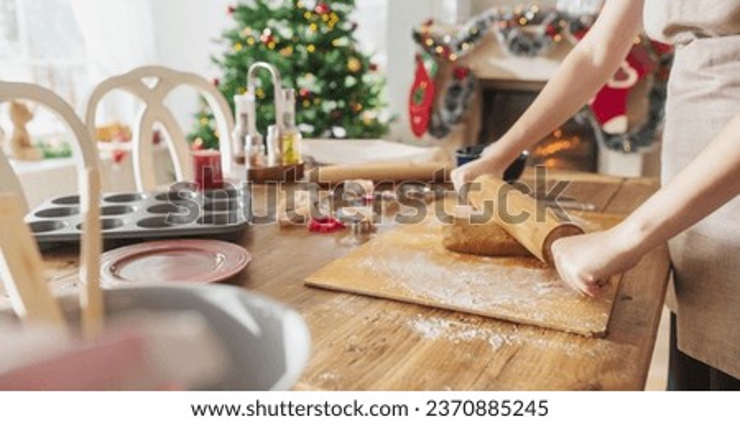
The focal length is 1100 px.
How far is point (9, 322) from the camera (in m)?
1.359
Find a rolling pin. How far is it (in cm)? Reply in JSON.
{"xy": [382, 171], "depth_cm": 243.0}
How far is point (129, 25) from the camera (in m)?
4.909
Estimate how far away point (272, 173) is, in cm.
246.3
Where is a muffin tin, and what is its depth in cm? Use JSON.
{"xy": [147, 214], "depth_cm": 200.2}
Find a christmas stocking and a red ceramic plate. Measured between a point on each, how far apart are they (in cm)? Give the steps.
Christmas stocking: pixel (620, 92), depth ≈ 476.6 cm
Red ceramic plate: pixel (173, 262), depth ≈ 186.0 cm
Difference in the image plane ≈ 154.0 cm
Depth difference = 476.6 - 186.0 = 290.6 cm
Straight-line distance = sqrt(difference in the image plane^2 + depth difference^2) = sqrt(154.0^2 + 290.6^2) = 328.9 cm
